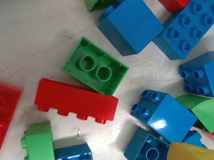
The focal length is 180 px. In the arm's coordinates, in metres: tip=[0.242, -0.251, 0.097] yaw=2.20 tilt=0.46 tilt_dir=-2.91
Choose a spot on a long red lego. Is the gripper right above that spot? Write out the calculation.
Long red lego: at (75, 101)
Where the gripper would land: (64, 118)
Error right in the image: about 0.006 m
Error up in the image: about 0.019 m
Image right, in the arm's axes = (cos(yaw), sin(yaw)) = (cos(2.20), sin(2.20)) = (-0.589, 0.808)
Image up, in the arm's axes = (-sin(yaw), cos(yaw)) = (-0.808, -0.589)
Move = error right * image right + error up * image up = 0.006 * (-0.589, 0.808) + 0.019 * (-0.808, -0.589) = (-0.019, -0.006) m
Target = tip + move = (0.242, -0.251) + (-0.019, -0.006) = (0.223, -0.257) m
Distance to move = sqrt((-0.019)^2 + (-0.006)^2) = 0.01992 m
Lined up (within 0.02 m)? 0.01992 < 0.02, so yes
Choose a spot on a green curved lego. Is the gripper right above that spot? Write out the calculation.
Green curved lego: at (41, 156)
Where the gripper would land: (64, 118)
Error right in the image: about -0.021 m
Error up in the image: about -0.023 m
Image right, in the arm's axes = (cos(yaw), sin(yaw)) = (cos(2.20), sin(2.20)) = (-0.589, 0.808)
Image up, in the arm's axes = (-sin(yaw), cos(yaw)) = (-0.808, -0.589)
Move = error right * image right + error up * image up = -0.021 * (-0.589, 0.808) + (-0.023) * (-0.808, -0.589) = (0.031, -0.003) m
Target = tip + move = (0.242, -0.251) + (0.031, -0.003) = (0.273, -0.254) m
Distance to move = sqrt(0.031^2 + (-0.003)^2) = 0.031 m
Lined up (within 0.02 m)? 0.031 >= 0.02, so no
